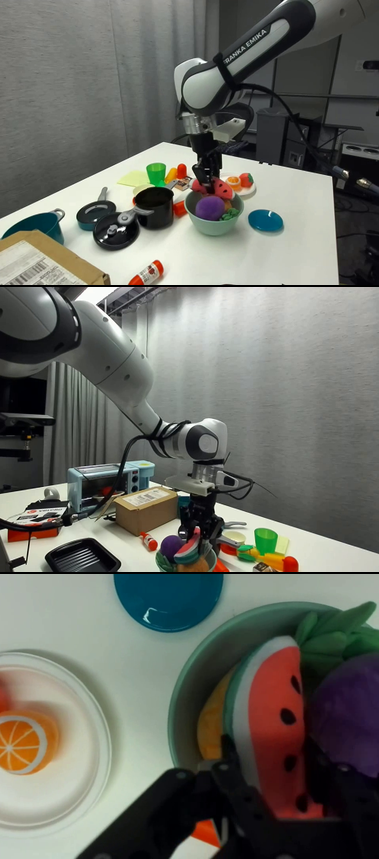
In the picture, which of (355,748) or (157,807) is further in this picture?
(355,748)

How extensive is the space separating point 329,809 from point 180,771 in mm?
63

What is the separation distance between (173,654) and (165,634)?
0.019 m

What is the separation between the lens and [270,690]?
0.477 feet

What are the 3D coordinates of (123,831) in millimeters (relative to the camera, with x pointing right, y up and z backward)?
(-20, -35, -90)

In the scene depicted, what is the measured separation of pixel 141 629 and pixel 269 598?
0.402ft

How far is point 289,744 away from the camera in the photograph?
5.59 inches

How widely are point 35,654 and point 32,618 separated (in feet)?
0.112

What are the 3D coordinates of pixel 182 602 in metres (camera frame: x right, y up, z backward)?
(-0.006, 0.105, -0.268)

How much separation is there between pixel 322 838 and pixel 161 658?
224mm

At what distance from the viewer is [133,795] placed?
29.4 centimetres

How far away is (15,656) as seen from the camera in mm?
291

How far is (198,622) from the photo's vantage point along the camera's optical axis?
0.266 meters

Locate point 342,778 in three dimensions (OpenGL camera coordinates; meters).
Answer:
(0.061, -0.025, -0.111)

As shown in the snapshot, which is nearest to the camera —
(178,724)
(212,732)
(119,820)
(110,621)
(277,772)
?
(119,820)

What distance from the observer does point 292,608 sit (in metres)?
0.191

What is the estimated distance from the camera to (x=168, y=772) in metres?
0.121

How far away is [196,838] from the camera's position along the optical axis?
10.54 inches

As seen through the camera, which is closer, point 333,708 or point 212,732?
point 333,708

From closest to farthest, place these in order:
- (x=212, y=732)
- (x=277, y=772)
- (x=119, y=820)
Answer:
(x=119, y=820), (x=277, y=772), (x=212, y=732)

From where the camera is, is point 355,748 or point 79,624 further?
point 79,624

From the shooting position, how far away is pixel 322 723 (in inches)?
6.07

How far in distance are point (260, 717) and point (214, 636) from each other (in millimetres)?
79
